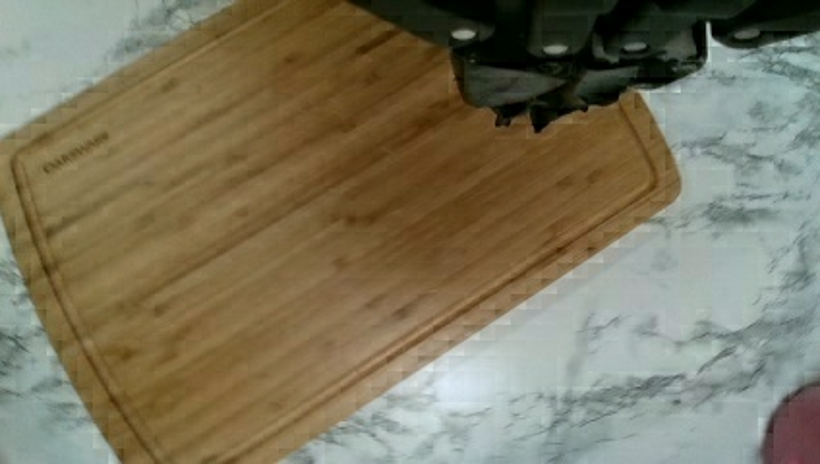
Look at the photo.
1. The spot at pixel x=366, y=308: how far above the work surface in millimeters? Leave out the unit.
16
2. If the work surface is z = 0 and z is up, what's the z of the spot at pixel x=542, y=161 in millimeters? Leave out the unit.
18
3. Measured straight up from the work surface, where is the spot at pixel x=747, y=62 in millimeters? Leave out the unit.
0
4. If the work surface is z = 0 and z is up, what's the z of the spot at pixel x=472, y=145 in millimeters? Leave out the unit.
17
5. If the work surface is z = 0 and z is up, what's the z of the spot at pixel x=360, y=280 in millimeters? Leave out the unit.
16
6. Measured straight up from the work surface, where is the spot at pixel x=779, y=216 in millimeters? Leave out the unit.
0
